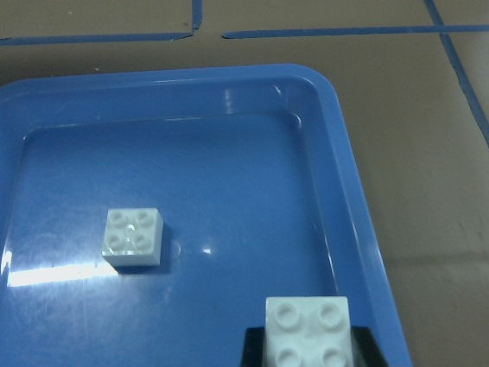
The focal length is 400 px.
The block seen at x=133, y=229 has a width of 3 centimeters.
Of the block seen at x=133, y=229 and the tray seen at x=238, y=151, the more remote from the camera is the tray.
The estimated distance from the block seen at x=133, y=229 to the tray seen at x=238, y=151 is 10 centimeters.
